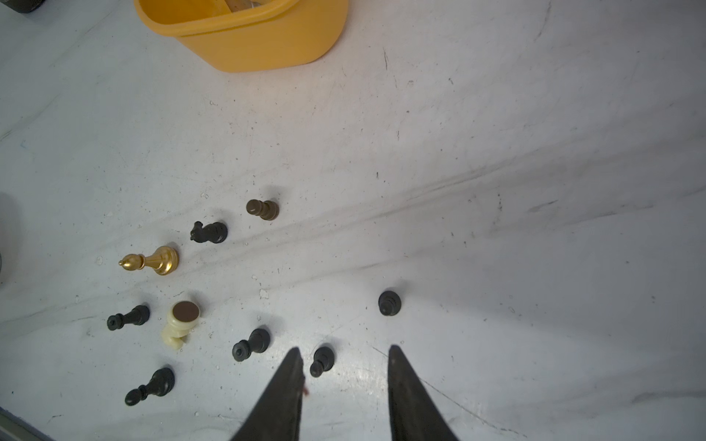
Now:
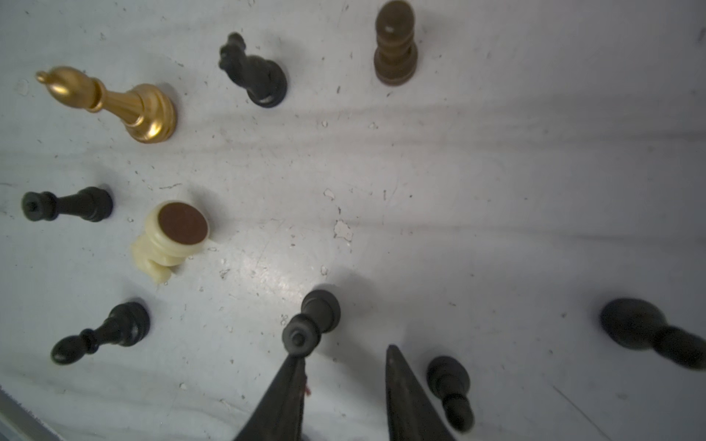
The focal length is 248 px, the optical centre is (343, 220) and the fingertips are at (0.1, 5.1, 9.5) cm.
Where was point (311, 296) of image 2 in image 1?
[253, 333]
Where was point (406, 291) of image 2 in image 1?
[298, 316]
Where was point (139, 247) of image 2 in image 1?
[164, 332]
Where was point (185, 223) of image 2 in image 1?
[187, 310]
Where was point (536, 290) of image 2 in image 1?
[352, 299]
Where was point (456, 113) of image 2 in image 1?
[299, 226]
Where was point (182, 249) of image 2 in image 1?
[187, 324]
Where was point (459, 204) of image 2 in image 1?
[310, 266]
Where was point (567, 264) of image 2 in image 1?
[360, 282]
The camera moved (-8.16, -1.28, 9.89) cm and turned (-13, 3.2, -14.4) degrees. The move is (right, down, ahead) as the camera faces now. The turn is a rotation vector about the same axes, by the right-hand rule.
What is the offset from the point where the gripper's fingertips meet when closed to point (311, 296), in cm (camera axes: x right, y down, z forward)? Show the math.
Same point in image 1: (253, 333)
Lens distortion: small
Without the rotation = (253, 333) rotated by (13, -3.2, 14.4) degrees = (226, 247)
Shift in x = 226 - 311 = -85 px
Pixels from centre = 226 - 343 = -117 px
Depth = (focal length * move right - pixels from centre * move ahead) / shift = (248 * (-8.16) - (-117) * 9.89) / (-85) = (-2023.68 - (-1157.13)) / (-85) = -866.55 / (-85) = 10.2 cm
Right of the camera ≈ -1.3 cm
Down from the camera ≈ 2.9 cm
From the fingertips = (right, down, depth) - fingertips = (-1.3, 2.9, 10.2) - (0.1, 5.1, 9.5) = (-1.4, -2.2, 0.7) cm
Between the fingers? maybe
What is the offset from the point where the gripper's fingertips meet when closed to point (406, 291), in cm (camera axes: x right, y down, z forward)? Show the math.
Same point in image 1: (298, 316)
Lens distortion: small
Without the rotation = (298, 316) rotated by (13, -3.2, 14.4) degrees = (272, 242)
Shift in x = 272 - 406 = -134 px
Pixels from centre = 272 - 343 = -71 px
Depth = (focal length * move right - pixels from centre * move ahead) / shift = (248 * (-8.16) - (-71) * 9.89) / (-134) = (-2023.68 - (-702.19)) / (-134) = -1321.49 / (-134) = 9.9 cm
Right of the camera ≈ 2.5 cm
Down from the camera ≈ 2.6 cm
From the fingertips = (right, down, depth) - fingertips = (2.5, 2.6, 9.9) - (0.1, 5.1, 9.5) = (2.4, -2.5, 0.4) cm
Between the fingers? no
